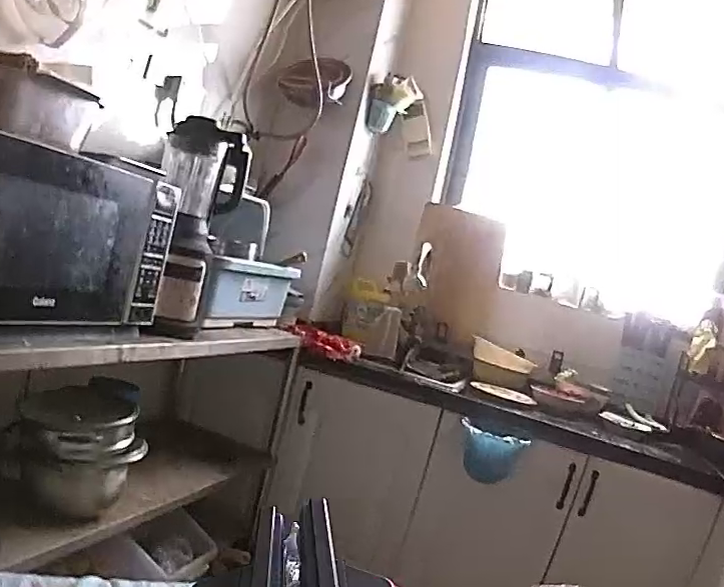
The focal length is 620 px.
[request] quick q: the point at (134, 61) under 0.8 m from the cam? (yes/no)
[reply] no
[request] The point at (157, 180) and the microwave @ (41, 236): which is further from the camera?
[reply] point at (157, 180)
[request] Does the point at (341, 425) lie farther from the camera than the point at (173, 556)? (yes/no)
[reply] yes
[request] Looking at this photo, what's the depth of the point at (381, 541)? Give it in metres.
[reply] 1.61
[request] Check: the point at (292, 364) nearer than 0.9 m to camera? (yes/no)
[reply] no
